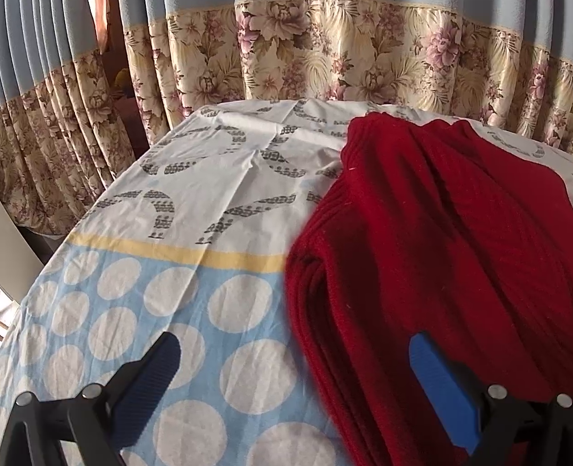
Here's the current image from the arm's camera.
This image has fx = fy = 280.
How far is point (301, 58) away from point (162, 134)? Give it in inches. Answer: It comes to 19.4 inches.
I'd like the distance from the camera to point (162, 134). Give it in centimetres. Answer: Point (162, 134) sits about 82.0 centimetres away.
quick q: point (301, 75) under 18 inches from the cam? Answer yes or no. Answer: No.
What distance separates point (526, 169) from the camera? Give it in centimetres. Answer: 26.4 centimetres or so.
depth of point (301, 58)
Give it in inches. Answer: It's roughly 26.6 inches from the lens.
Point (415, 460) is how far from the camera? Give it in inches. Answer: Somewhere near 3.5 inches.
